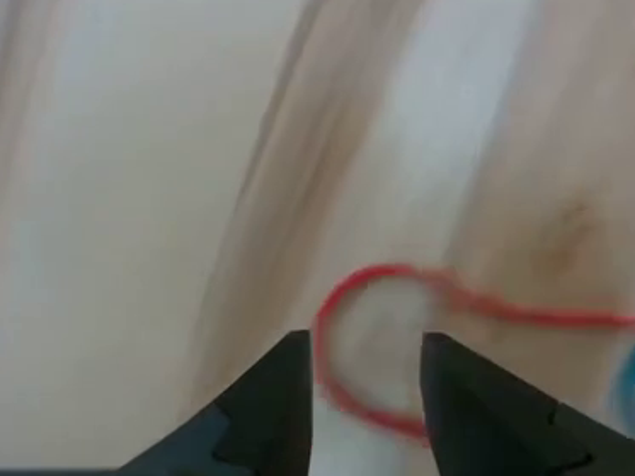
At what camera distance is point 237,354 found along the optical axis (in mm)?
117

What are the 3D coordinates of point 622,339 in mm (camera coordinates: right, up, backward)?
(65, -22, -116)

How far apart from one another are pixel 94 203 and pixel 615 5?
0.111 meters

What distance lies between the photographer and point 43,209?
0.114 m

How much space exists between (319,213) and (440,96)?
0.110 ft

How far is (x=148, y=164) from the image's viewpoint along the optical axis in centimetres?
11.3

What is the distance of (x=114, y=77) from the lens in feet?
0.364

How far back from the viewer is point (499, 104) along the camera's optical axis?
0.363 ft

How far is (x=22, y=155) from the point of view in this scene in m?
0.113

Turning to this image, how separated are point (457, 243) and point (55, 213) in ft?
0.273

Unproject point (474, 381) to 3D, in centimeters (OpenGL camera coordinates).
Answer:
(2.3, -2.2, -8.2)

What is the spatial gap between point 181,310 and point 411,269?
0.049 metres

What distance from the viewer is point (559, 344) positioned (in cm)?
11.6

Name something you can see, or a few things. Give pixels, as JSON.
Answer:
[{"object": "red rubber band", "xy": [397, 344]}]

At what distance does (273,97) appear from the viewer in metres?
0.111
